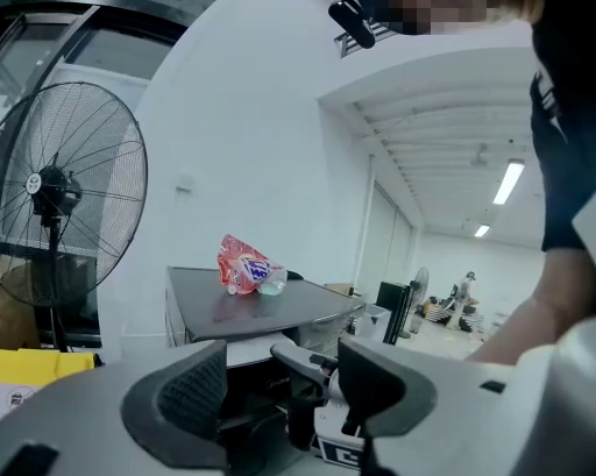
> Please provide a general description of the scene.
The photo shows a bright indoor space with white walls, where a dark-topped surface holds a crumpled red and clear plastic package. A large black fan stands on the left, and a person is partly visible at the right edge. Further back, another person and a second fan can be seen beneath ceiling lights.
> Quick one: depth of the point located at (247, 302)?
0.43 m
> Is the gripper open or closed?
The gripper is open.
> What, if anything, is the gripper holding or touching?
The gripper does not appear to be holding anything.
